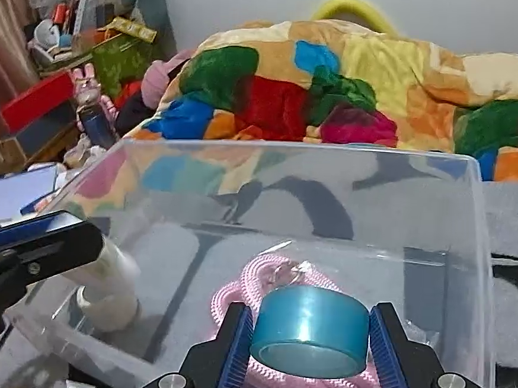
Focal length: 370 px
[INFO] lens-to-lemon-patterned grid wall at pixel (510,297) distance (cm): no lemon-patterned grid wall in this image
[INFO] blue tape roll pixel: (309,335)
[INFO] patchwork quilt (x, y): (374,92)
